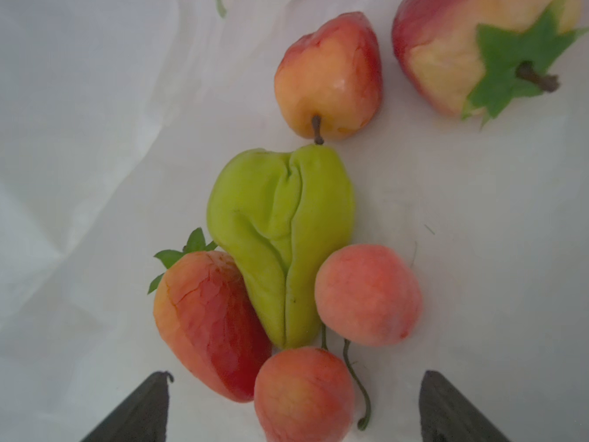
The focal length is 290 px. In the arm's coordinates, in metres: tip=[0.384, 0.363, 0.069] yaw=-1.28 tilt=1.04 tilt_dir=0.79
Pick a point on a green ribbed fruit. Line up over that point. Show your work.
Green ribbed fruit: pixel (280, 242)
Spot straight below the gripper: (307, 378)
Error right in the image: about -0.004 m
Error up in the image: about 0.047 m
Image right, in the arm's axes = (cos(yaw), sin(yaw)) = (cos(-1.28), sin(-1.28)) = (0.287, -0.958)
Image up, in the arm's axes = (-sin(yaw), cos(yaw)) = (0.958, 0.287)
Move = error right * image right + error up * image up = -0.004 * (0.287, -0.958) + 0.047 * (0.958, 0.287) = (0.044, 0.017) m
Goal = tip + move = (0.384, 0.363) + (0.044, 0.017) = (0.428, 0.380) m
Distance to move = sqrt(0.044^2 + 0.017^2) = 0.047 m
Lined up before the move (within 0.02 m)? 0.047 >= 0.02, so no
